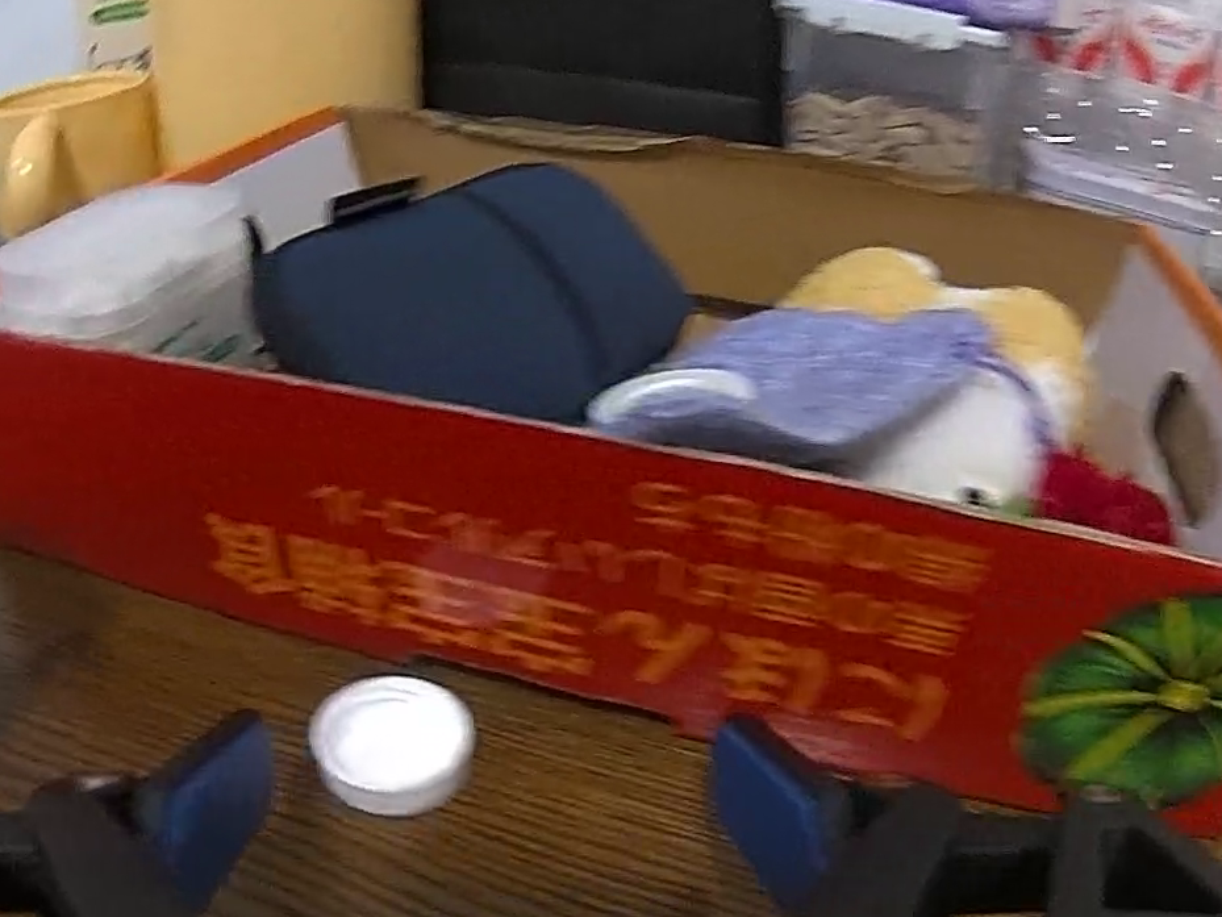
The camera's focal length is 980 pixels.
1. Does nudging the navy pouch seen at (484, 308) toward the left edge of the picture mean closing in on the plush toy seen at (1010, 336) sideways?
no
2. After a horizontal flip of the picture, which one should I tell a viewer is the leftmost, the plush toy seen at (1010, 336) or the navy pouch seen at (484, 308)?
the plush toy
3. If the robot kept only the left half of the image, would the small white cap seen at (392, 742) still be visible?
yes
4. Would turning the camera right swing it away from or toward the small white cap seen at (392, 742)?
away from
